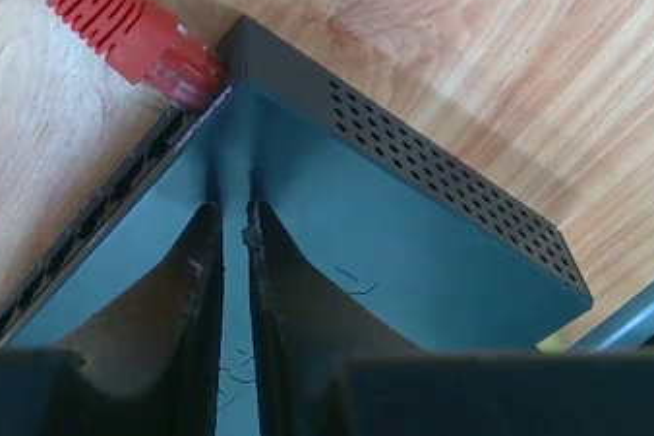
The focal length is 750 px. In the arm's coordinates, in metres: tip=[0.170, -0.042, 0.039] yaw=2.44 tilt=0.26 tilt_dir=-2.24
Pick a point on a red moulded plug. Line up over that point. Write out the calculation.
Red moulded plug: pixel (140, 37)
Going straight down, the gripper lands at: (237, 141)
Error right in the image ≈ -0.018 m
Error up in the image ≈ 0.036 m
Image right, in the arm's axes = (cos(yaw), sin(yaw)) = (cos(2.44), sin(2.44)) = (-0.764, 0.645)
Image up, in the arm's axes = (-sin(yaw), cos(yaw)) = (-0.645, -0.764)
Move = error right × image right + error up × image up = -0.018 × (-0.764, 0.645) + 0.036 × (-0.645, -0.764) = (-0.009, -0.039) m
Goal = tip + move = (0.170, -0.042) + (-0.009, -0.039) = (0.161, -0.081) m
Distance to move = √((-0.009)² + (-0.039)²) = 0.040 m
Lined up before the move (within 0.02 m)? 0.040 ≥ 0.02, so no
